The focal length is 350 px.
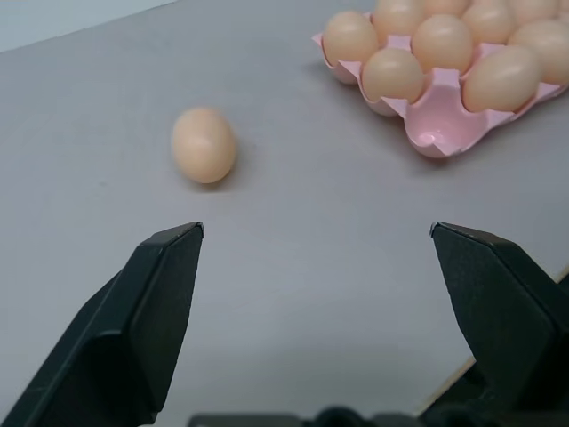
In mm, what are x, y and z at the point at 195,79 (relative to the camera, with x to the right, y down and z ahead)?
(-71, -107, 276)

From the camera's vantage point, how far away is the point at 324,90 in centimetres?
27.0

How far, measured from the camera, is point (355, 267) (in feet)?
0.63

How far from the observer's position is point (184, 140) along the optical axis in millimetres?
203

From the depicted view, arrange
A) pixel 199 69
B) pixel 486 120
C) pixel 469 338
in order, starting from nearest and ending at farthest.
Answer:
pixel 469 338
pixel 486 120
pixel 199 69

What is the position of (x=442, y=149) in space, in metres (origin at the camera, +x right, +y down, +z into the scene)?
(0.092, -0.038, 0.205)

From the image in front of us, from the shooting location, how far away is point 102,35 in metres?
0.31

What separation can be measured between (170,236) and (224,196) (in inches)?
5.29

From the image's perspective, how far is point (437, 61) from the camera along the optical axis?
0.23 m

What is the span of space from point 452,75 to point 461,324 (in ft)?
0.65

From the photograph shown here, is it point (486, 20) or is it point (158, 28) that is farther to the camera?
point (158, 28)

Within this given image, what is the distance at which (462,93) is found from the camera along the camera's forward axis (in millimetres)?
229

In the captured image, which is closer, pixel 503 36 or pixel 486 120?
pixel 486 120

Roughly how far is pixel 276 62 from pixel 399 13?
0.326 feet

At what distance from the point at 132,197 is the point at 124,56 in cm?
14.9

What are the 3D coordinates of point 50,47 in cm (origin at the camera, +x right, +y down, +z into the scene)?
(-20.2, -14.4, 29.8)

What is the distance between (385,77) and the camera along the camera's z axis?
219 millimetres

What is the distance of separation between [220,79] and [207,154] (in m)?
0.10

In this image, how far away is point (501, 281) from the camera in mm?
71

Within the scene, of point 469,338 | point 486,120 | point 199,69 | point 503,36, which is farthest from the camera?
point 199,69

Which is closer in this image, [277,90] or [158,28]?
[277,90]

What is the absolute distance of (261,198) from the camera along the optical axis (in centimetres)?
21.7

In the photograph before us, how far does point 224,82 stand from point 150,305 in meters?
0.24
